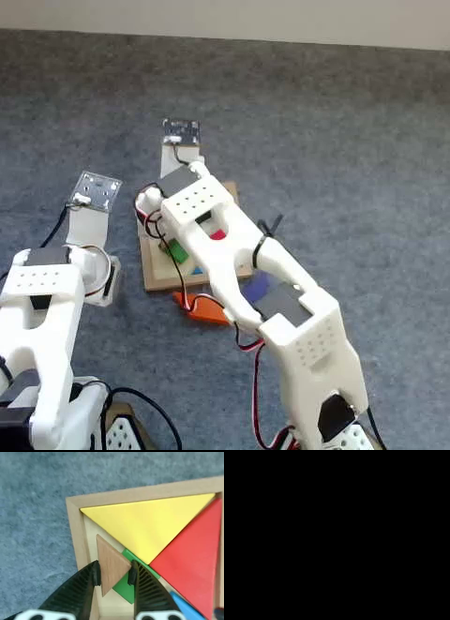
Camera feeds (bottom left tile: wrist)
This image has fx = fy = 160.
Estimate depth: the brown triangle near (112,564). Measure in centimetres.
11.5 centimetres.
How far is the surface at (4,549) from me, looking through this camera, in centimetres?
15.0 centimetres.
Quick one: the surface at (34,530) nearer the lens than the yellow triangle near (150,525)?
No.
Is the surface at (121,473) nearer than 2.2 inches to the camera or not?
No.
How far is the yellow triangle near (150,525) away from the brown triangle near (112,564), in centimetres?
4.0 centimetres.
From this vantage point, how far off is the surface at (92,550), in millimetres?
132 millimetres.
